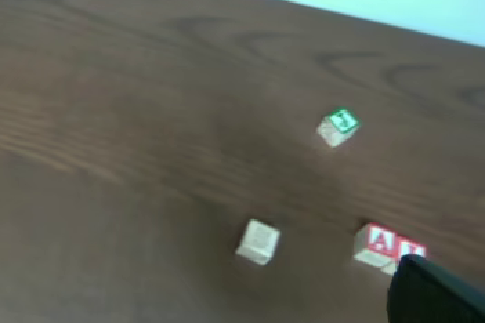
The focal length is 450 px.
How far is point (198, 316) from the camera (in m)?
0.419
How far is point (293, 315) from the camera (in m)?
0.427
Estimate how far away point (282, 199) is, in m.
0.493
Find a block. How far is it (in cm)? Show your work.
Position in the image: (257, 243)
Opposite edges: (251, 259), (266, 225)
Size in pixels = sqrt((266 - 251)^2 + (259 - 225)^2) = 37 px
Actual size: about 3.6 cm
Depth = focal length * actual size / size in pixels = 450 * 3.6 / 37 = 43.8 cm
